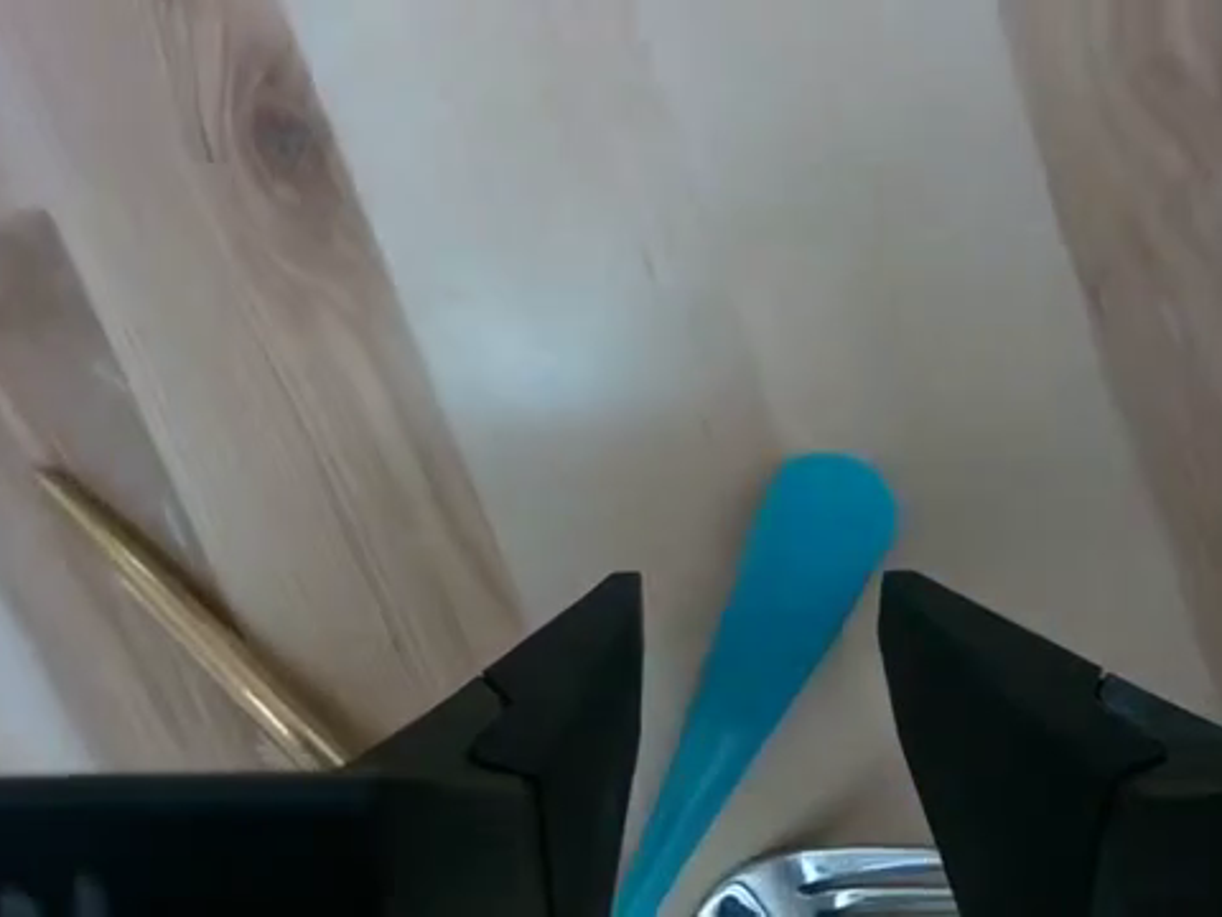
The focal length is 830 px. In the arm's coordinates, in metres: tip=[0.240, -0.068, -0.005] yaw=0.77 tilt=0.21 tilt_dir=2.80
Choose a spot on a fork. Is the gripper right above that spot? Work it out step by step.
Fork: at (787, 612)
Going straight down, the gripper lands at: (764, 605)
Offset right in the picture ~ 0.003 m
Offset up in the picture ~ -0.001 m
Picture right, in the arm's axes = (cos(yaw), sin(yaw)) = (cos(0.77), sin(0.77)) = (0.718, 0.696)
Picture up, in the arm's axes = (-sin(yaw), cos(yaw)) = (-0.696, 0.718)
Move = offset right * picture right + offset up * picture up = 0.003 * (0.718, 0.696) + (-0.001) * (-0.696, 0.718) = (0.003, 0.001) m
Goal = tip + move = (0.240, -0.068) + (0.003, 0.001) = (0.243, -0.067) m
Distance to move = sqrt(0.003**2 + 0.001**2) = 0.003 m
Lined up (within 0.02 m)? 0.003 < 0.02, so yes
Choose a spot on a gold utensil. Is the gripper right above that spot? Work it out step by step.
Gold utensil: at (184, 612)
Going straight down, the gripper lands at: (764, 605)
Offset right in the picture ~ -0.086 m
Offset up in the picture ~ -0.004 m
Picture right, in the arm's axes = (cos(yaw), sin(yaw)) = (cos(0.77), sin(0.77)) = (0.718, 0.696)
Picture up, in the arm's axes = (-sin(yaw), cos(yaw)) = (-0.696, 0.718)
Move = offset right * picture right + offset up * picture up = -0.086 * (0.718, 0.696) + (-0.004) * (-0.696, 0.718) = (-0.059, -0.063) m
Goal = tip + move = (0.240, -0.068) + (-0.059, -0.063) = (0.181, -0.131) m
Distance to move = sqrt((-0.059)**2 + (-0.063)**2) = 0.086 m
Lined up (within 0.02 m)? 0.086 >= 0.02, so no
